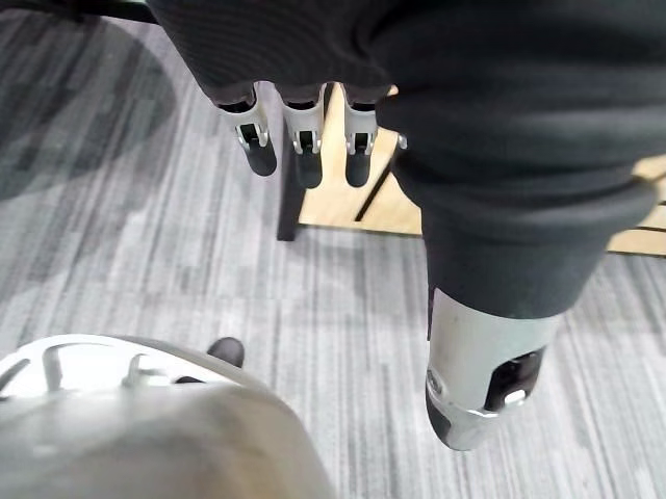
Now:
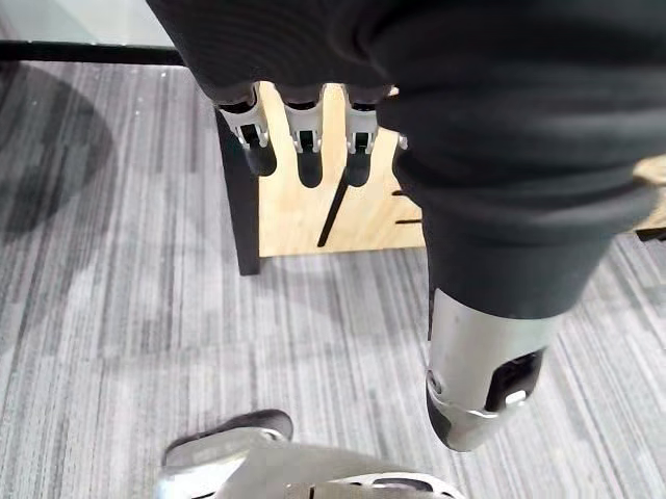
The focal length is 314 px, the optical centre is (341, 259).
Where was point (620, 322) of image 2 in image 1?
[638, 344]
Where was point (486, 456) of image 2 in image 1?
[486, 446]
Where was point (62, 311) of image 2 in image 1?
[115, 245]
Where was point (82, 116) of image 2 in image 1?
[152, 74]
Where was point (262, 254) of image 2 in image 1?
[302, 221]
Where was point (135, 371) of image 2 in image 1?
[173, 309]
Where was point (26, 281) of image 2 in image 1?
[87, 213]
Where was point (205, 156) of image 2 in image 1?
hidden
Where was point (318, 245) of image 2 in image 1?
[355, 220]
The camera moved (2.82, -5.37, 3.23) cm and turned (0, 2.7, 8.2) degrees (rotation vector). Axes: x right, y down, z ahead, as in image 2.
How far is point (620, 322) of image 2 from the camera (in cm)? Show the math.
Match in image 1: (638, 344)
Lens distortion: small
With the camera's turn undone = (638, 344) rotated by (0, -2.7, -8.2) degrees = (620, 300)
Disparity in y = 300 - 322 = -22 px
Pixels from centre = 300 - 259 = 41 px
Depth = (focal length * move down - pixels from centre * move ahead) / disparity = (314 * (-5.37) - 41 * 3.23) / (-22) = (-1686.18 - 132.43) / (-22) = -1818.61 / (-22) = 82.7 cm
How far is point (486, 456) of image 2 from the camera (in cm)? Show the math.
Match in image 1: (486, 446)
Lens distortion: small
With the camera's turn undone = (486, 446) rotated by (0, -2.7, -8.2) degrees = (493, 421)
Disparity in y = 421 - 456 = -35 px
Pixels from centre = 421 - 259 = 162 px
Depth = (focal length * move down - pixels from centre * move ahead) / disparity = (314 * (-5.37) - 162 * 3.23) / (-35) = (-1686.18 - 523.26) / (-35) = -2209.44 / (-35) = 63.1 cm
